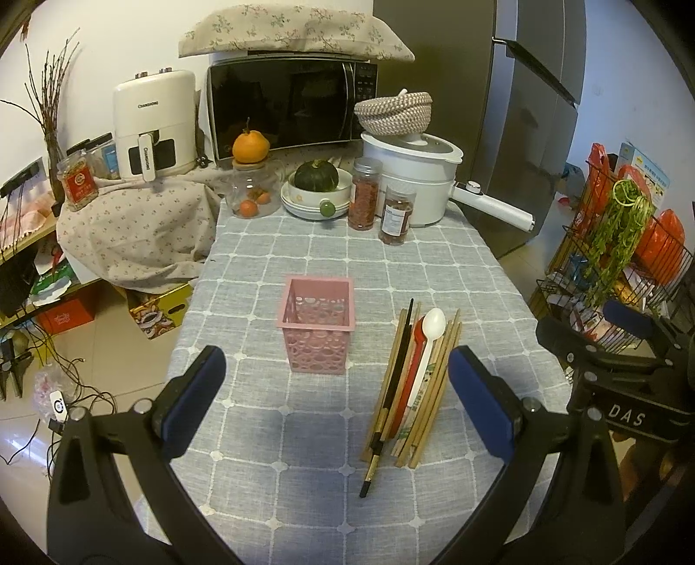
Query: Report the depth value at the spot at pixel (121, 199). Report lengths in cm.
Result: 49.3 cm.
Query: closer to camera: the spot at pixel (166, 184) or the pink holder at (317, 330)?
Result: The pink holder at (317, 330).
Query: Estimate the distance between the camera and the spot at pixel (344, 490). Report lengths in cm.
Result: 20.9 cm.
Query: What's the length of the vector from the spot at pixel (166, 184) to the spot at pixel (270, 444) (cm)?
Result: 61.8 cm.
Query: Please identify which of the spot at pixel (270, 444) and the spot at pixel (491, 185) is nearest the camera.
Result: The spot at pixel (270, 444).
Query: At what distance from the camera does the spot at pixel (477, 139) appear (cm)?
Result: 58.6 cm.
